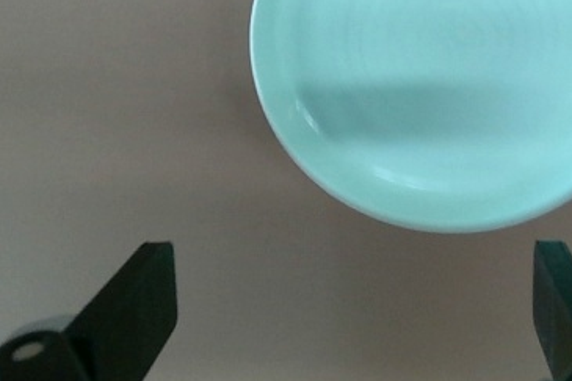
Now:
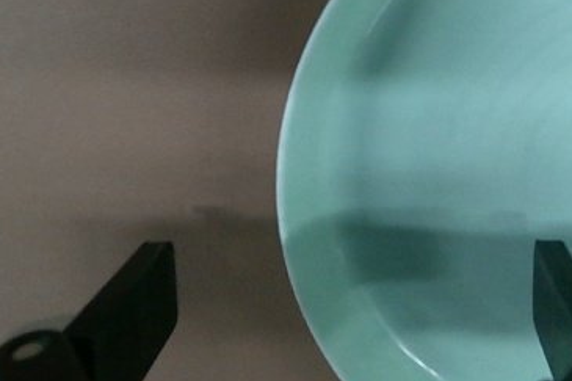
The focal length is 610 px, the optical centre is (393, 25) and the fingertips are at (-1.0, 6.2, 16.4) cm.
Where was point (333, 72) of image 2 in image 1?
out of view
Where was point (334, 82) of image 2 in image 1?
out of view
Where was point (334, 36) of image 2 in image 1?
out of view
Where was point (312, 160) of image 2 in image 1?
[272, 34]
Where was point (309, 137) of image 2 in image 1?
[270, 12]
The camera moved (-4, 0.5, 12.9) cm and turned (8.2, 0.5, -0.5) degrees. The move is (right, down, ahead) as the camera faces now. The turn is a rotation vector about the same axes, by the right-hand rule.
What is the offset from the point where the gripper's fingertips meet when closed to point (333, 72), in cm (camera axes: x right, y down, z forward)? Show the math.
Same point in image 1: out of view, so can't triangulate
Estimated depth ≈ 15.0 cm
Right of the camera = (x - centre x) × depth / focal length = (333 - 393) × 15.0 / 610 = -1.5 cm
Down from the camera = (y - centre y) × depth / focal length = (72 - 25) × 15.0 / 610 = 1.2 cm
From the fingertips = (right, down, depth) - fingertips = (-1.5, 1.2, 15.0) - (-1.0, 6.2, 16.4) = (-0.5, -5.0, -1.4) cm
If I closed now, would that point be between the fingertips? no
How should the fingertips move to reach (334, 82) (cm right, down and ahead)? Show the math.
Same point in image 1: out of view, so can't triangulate
Estimated depth ≈ 15.1 cm
Right of the camera = (x - centre x) × depth / focal length = (334 - 393) × 15.1 / 610 = -1.5 cm
Down from the camera = (y - centre y) × depth / focal length = (82 - 25) × 15.1 / 610 = 1.4 cm
From the fingertips = (right, down, depth) - fingertips = (-1.5, 1.4, 15.1) - (-1.0, 6.2, 16.4) = (-0.5, -4.8, -1.3) cm
If I closed now, would that point be between the fingertips? no
